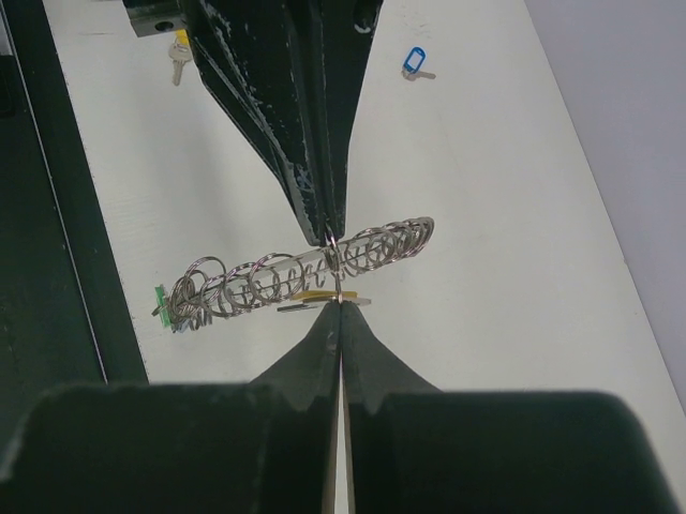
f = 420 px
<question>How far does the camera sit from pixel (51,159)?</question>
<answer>41.8 centimeters</answer>
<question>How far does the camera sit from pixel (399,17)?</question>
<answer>60.5 centimeters</answer>
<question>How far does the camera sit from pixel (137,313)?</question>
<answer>41.7 centimeters</answer>
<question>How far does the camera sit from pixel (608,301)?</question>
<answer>63.7 centimeters</answer>
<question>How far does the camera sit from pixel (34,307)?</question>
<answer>38.6 centimeters</answer>
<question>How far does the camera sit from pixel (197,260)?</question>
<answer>43.5 centimeters</answer>
